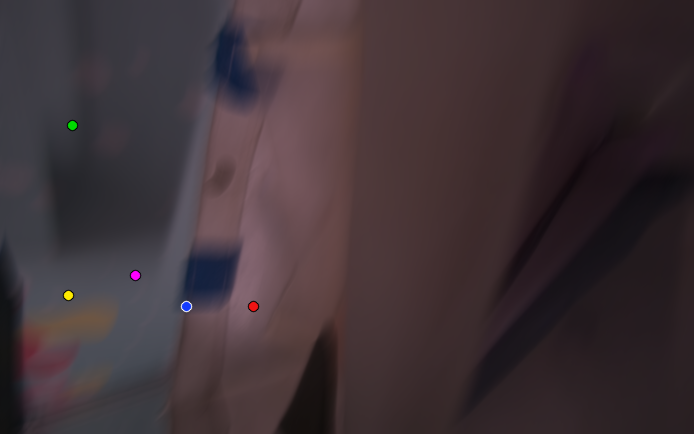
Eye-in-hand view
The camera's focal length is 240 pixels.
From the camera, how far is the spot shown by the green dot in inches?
About 8.6 inches.
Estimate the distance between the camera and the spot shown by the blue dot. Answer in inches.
I'd say 7.2 inches.
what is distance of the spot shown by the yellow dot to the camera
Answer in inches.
14.0 inches from the camera.
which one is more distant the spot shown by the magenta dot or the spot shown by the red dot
The spot shown by the magenta dot, by depth.
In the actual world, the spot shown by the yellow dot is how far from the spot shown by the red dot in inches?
I get 14.3 inches.
